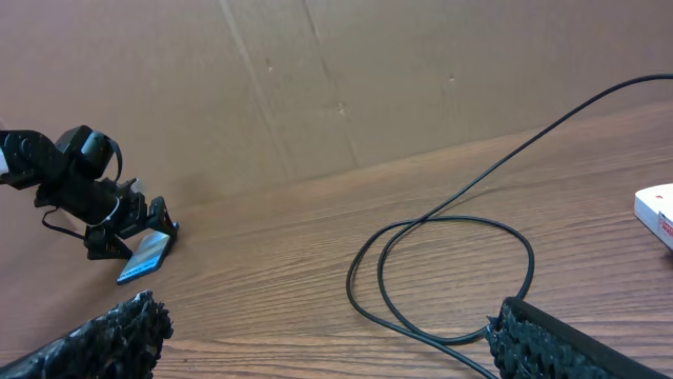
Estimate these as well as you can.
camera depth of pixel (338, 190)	59.4 centimeters
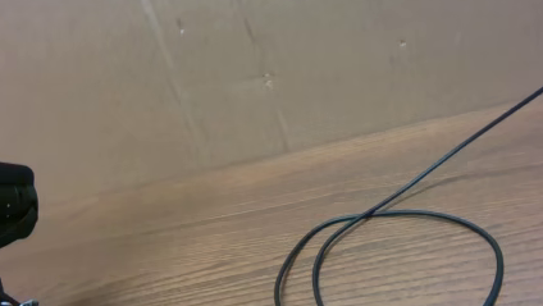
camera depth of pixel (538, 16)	51.2 centimeters
